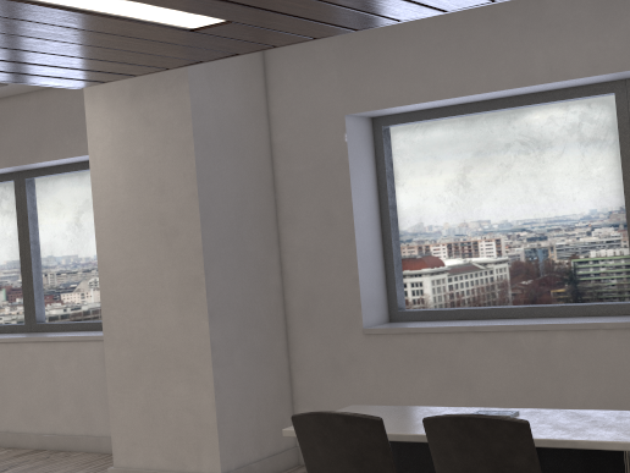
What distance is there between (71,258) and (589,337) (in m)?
4.61

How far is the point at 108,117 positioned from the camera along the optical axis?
7161 millimetres

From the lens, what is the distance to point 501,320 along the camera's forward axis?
6.97 meters

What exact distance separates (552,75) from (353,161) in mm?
1472

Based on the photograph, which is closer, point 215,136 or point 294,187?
point 215,136

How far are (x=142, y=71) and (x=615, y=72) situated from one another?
272cm

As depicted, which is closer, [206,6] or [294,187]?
[206,6]

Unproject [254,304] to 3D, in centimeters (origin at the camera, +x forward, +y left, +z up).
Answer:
(722, 40, -46)

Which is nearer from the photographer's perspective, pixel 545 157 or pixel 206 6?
pixel 206 6

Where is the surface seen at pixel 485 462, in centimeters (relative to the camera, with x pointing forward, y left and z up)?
(362, -56, -74)

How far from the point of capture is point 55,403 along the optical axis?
8755 millimetres

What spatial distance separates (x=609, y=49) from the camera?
6276mm

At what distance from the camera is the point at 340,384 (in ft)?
24.0

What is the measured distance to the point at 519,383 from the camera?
21.9 feet

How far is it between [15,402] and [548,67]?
5235 millimetres

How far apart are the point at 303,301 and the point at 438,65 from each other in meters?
1.85

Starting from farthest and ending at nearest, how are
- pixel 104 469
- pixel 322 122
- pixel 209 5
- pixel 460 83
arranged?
pixel 104 469 → pixel 322 122 → pixel 460 83 → pixel 209 5

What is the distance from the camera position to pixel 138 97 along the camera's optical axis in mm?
7012

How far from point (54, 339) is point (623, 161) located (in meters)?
4.67

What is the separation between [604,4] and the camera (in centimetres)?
628

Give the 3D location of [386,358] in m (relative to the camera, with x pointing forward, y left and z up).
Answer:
(7.13, -0.46, -0.80)

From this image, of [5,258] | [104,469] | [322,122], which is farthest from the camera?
[5,258]

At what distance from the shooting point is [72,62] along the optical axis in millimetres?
5023
